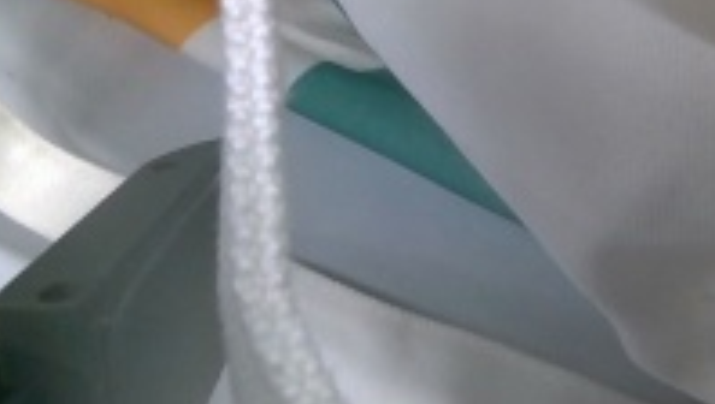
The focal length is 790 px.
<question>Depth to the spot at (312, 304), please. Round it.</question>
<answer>0.18 m.</answer>
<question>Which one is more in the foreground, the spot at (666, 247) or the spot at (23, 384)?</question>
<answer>The spot at (23, 384).</answer>
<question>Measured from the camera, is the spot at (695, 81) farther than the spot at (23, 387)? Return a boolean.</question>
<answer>True</answer>
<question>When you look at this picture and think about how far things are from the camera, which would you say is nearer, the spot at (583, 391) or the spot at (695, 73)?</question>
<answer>The spot at (695, 73).</answer>
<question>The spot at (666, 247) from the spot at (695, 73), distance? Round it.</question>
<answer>0.03 m.</answer>
